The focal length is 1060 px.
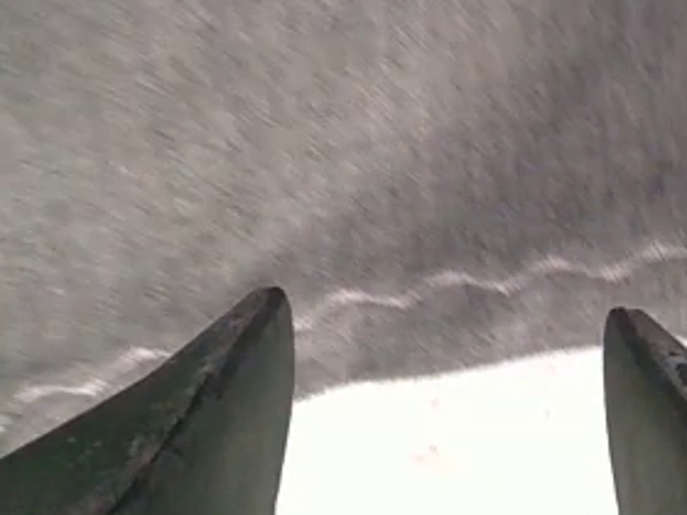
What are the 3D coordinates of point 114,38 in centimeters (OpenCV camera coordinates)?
(-4.2, -4.1, 19.9)

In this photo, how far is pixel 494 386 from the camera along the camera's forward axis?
11.37 inches

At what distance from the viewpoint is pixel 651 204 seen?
9.53 inches

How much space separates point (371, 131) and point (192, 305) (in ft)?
0.172

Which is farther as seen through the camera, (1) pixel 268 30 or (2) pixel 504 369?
(2) pixel 504 369

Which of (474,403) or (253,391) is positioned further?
(474,403)

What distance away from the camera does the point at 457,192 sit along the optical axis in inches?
9.30

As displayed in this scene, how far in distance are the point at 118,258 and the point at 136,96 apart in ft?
0.106

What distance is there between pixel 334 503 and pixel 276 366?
0.499 ft

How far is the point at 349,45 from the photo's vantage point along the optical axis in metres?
0.219

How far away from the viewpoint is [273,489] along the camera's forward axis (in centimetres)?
13.9

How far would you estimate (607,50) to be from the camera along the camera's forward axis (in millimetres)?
235

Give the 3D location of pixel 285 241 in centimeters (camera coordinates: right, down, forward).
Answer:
(-1.2, -0.4, 22.8)

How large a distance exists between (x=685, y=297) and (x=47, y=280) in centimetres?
13.8

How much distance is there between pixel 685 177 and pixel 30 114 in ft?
0.475

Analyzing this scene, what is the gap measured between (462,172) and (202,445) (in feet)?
0.485

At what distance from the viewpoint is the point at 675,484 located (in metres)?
0.093

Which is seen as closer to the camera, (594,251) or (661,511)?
(661,511)

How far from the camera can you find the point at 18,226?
0.202 meters

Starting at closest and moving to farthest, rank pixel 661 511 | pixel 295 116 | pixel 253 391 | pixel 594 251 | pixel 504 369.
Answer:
pixel 661 511 < pixel 253 391 < pixel 295 116 < pixel 594 251 < pixel 504 369

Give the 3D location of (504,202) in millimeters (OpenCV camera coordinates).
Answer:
(37, -13, 238)

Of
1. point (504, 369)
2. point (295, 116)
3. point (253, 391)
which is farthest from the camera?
point (504, 369)

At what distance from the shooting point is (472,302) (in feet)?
0.809
